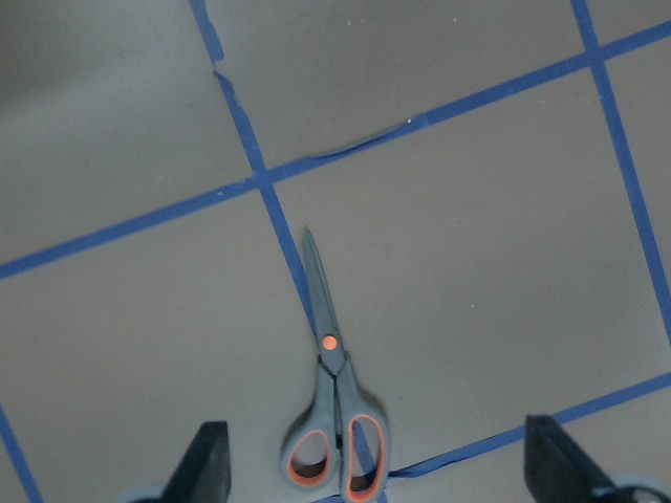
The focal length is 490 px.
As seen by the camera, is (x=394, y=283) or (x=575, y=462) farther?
(x=394, y=283)

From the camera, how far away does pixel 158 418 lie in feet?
1.15

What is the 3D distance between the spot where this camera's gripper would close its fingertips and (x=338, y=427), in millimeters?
202

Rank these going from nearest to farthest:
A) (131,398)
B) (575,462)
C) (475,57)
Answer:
(575,462), (475,57), (131,398)

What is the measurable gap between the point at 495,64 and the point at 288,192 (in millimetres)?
163

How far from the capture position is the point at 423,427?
35.3 cm

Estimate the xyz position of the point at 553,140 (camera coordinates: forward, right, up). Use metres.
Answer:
(0.332, 0.147, 0.077)

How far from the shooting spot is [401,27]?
0.32m

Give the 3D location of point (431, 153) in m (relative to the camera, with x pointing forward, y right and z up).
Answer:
(0.332, 0.064, 0.068)

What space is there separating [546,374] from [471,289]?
0.08 m

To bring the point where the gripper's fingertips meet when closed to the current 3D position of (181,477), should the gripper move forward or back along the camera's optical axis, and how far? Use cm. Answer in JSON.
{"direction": "back", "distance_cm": 4.6}

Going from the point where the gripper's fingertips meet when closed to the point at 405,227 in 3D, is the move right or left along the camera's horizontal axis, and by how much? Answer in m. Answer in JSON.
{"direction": "right", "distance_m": 0.035}

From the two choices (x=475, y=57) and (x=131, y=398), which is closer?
(x=475, y=57)

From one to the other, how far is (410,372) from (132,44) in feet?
0.97

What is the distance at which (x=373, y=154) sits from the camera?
332mm

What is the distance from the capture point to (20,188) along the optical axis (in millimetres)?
333

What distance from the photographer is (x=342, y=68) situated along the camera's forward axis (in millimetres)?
326

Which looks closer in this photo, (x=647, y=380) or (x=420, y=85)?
(x=420, y=85)

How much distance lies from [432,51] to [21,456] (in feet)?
1.34

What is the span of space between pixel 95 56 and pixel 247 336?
0.709 ft

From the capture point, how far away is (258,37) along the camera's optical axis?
1.062 feet

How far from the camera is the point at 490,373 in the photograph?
1.144 ft

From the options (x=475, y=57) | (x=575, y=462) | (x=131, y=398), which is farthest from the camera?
(x=131, y=398)

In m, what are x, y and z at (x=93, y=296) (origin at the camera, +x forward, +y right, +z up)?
(0.341, -0.170, -0.030)

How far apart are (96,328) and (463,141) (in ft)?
0.94

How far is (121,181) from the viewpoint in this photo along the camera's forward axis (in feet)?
1.09

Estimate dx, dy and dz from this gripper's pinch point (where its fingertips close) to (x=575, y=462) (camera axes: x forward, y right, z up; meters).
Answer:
(-0.044, 0.045, 0.007)
